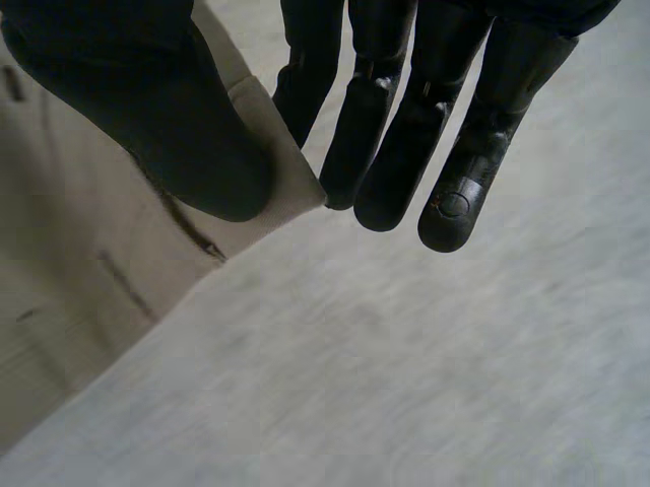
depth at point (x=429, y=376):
597 mm
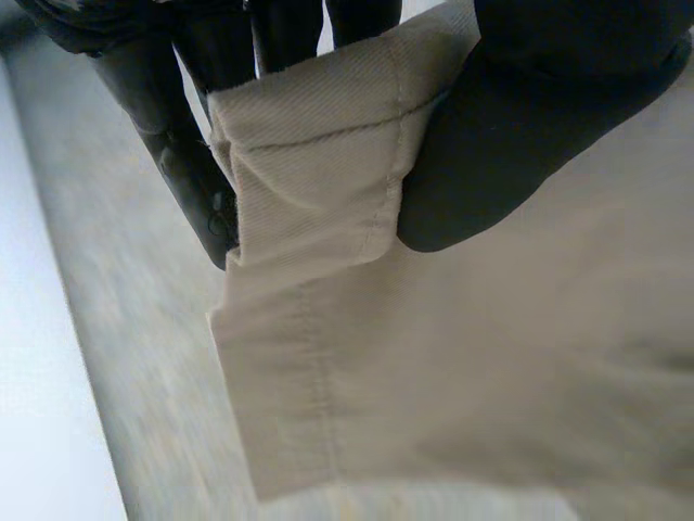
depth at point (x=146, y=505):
557 mm
